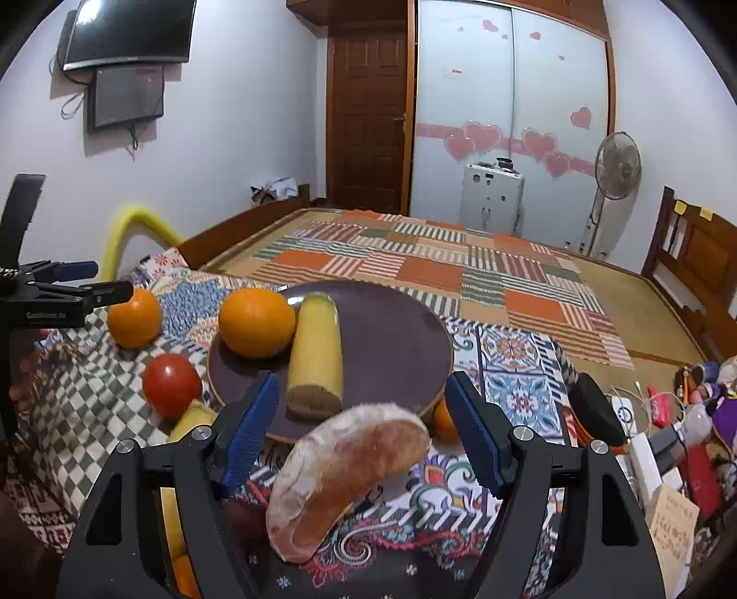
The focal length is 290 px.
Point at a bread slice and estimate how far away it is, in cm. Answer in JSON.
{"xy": [346, 475], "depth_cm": 11.6}
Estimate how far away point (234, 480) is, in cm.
6.4
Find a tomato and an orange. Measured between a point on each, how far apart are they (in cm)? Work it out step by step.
Tomato: pixel (172, 379), depth ≈ 15.7 cm
Orange: pixel (257, 322), depth ≈ 19.4 cm
Gap across the image ≈ 6.5 cm
Depth gap = 19.4 − 15.7 = 3.7 cm
Straight-line distance = √(gap across the image² + depth gap²) = √(6.5² + 3.7²) = 7.5 cm
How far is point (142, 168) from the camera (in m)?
0.927
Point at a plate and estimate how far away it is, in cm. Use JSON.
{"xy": [392, 341], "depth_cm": 23.7}
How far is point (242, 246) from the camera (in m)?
0.945
